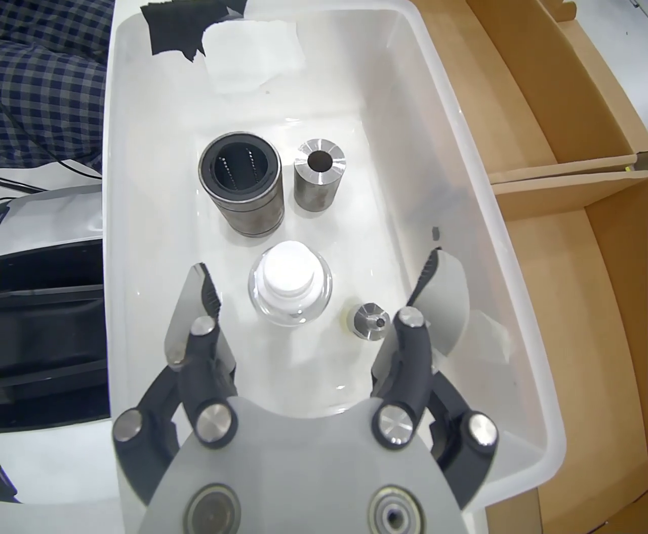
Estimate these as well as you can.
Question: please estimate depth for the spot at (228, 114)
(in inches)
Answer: Around 8.6 inches.

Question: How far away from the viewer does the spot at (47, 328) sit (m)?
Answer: It's roughly 0.427 metres from the lens.

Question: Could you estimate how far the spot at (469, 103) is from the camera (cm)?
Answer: Around 25.8 centimetres.

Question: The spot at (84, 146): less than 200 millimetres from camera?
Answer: no

